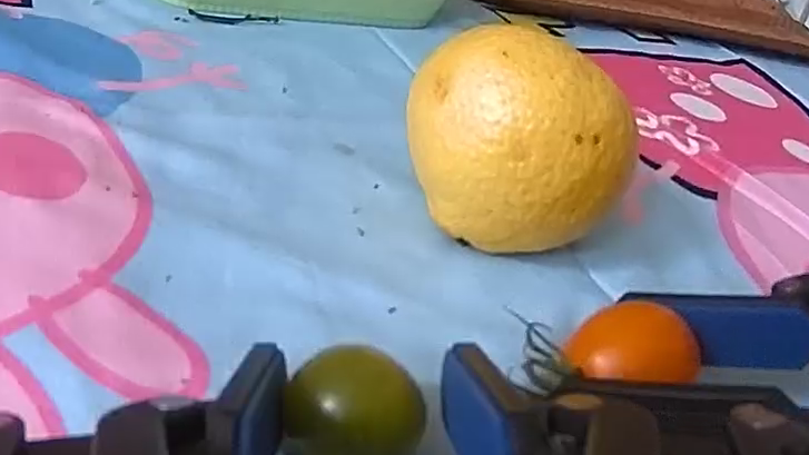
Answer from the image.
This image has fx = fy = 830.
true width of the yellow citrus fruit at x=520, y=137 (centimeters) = 6.1
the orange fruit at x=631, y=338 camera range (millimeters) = 178
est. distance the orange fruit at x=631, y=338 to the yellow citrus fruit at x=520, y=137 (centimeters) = 5.7
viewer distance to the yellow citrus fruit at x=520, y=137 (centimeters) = 20.4
